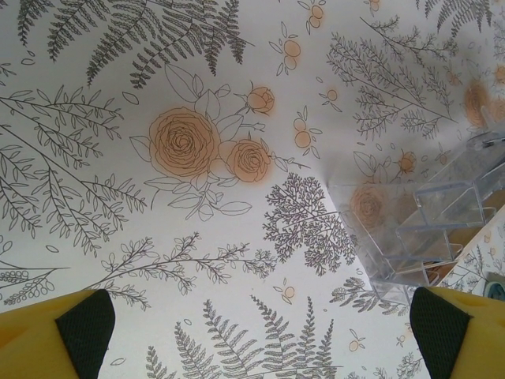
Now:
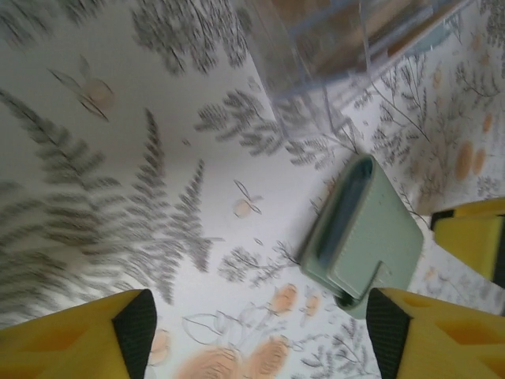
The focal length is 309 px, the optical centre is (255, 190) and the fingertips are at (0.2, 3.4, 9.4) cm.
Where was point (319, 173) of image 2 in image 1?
[402, 318]
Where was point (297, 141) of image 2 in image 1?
[385, 300]
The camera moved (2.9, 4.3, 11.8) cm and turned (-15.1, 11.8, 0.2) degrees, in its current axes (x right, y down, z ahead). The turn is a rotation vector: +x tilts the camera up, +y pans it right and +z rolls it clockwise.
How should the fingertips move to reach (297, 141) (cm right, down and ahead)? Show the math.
In image 1: (385, 300)
Lens distortion: small
Without the rotation = (385, 300) rotated by (15.1, -11.8, -0.2) degrees = (310, 210)
Parallax in y = 210 - 141 = 69 px
Pixels from centre = 210 - 190 = 20 px
Depth = (focal length * move down - pixels from centre * move ahead) / parallax = (309 * 4.3 - 20 * 11.8) / 69 = (1328.7 - 236) / 69 = 1092.7 / 69 = 15.8 cm
Right of the camera = (x - centre x) * depth / focal length = (297 - 255) * 15.8 / 309 = 2.1 cm
Down from the camera = (y - centre y) * depth / focal length = (141 - 190) * 15.8 / 309 = -2.5 cm
Offset = (right, down, depth) - fingertips = (2.1, -2.5, 15.8) - (0.2, 3.4, 9.4) = (1.9, -5.9, 6.4) cm
Between the fingers? no
